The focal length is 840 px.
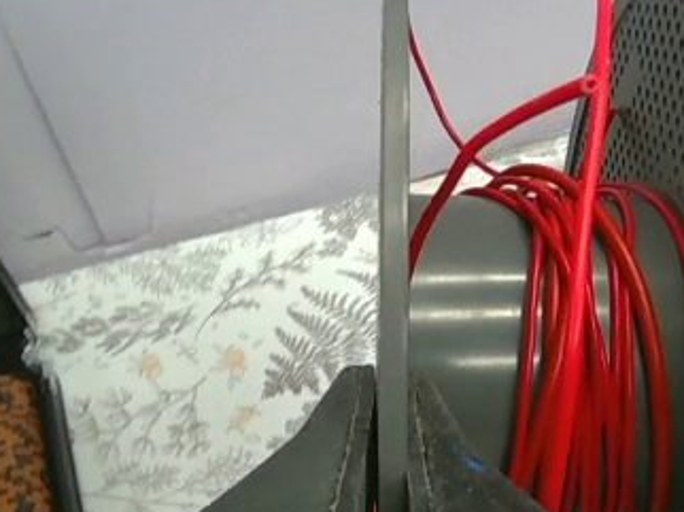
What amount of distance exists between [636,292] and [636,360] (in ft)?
0.043

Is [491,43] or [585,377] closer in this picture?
[585,377]

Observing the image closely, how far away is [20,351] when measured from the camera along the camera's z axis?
548 millimetres

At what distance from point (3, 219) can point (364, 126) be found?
262mm

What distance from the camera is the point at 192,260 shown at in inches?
24.71

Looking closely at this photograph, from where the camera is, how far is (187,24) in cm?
51.0

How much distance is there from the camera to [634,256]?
161 mm

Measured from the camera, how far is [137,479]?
0.537m

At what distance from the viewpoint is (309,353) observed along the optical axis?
1.895 feet

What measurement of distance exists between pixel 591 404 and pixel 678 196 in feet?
0.166

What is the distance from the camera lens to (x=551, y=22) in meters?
0.587

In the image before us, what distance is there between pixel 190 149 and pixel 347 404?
488 mm

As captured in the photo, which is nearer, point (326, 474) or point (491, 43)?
point (326, 474)

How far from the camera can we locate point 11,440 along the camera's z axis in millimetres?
508

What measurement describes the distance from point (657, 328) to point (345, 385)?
6.4 centimetres

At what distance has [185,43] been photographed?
520mm

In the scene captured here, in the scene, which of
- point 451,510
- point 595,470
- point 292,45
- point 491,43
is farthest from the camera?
point 491,43

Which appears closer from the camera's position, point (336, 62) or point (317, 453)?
point (317, 453)

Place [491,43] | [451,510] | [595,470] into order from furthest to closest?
[491,43] → [595,470] → [451,510]

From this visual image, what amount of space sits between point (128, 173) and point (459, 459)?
0.524 meters

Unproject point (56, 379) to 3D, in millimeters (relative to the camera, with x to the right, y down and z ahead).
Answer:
(-187, 81, 556)

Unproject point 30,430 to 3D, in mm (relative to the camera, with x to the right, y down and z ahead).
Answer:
(-191, 107, 520)

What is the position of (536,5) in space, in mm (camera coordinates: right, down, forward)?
(134, -172, 571)
